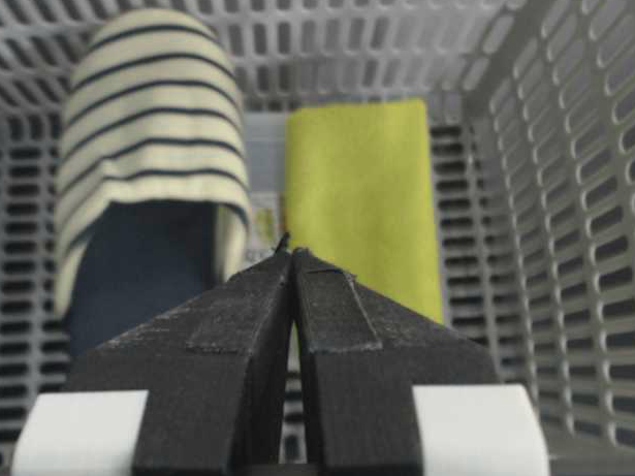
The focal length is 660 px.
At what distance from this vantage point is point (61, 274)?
1.061 ft

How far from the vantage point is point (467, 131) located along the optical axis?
47.5 centimetres

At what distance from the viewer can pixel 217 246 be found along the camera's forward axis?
0.344 meters

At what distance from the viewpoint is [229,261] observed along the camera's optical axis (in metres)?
0.341

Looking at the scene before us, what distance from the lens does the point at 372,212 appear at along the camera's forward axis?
351 mm

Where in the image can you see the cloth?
[359,199]

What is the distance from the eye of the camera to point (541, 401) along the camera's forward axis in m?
0.408

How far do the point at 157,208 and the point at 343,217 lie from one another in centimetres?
9.7

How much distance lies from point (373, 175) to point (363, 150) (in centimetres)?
1.5

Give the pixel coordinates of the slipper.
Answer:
(143, 148)

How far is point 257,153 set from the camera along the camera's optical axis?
389 millimetres

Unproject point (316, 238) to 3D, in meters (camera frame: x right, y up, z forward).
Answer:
(-0.001, 0.000, 0.345)

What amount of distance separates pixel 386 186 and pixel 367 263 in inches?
1.75

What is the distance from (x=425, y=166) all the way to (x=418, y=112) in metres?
0.031

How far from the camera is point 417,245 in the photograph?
34.5 cm

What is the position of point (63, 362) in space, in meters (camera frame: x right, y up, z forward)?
(-0.159, -0.078, 0.408)
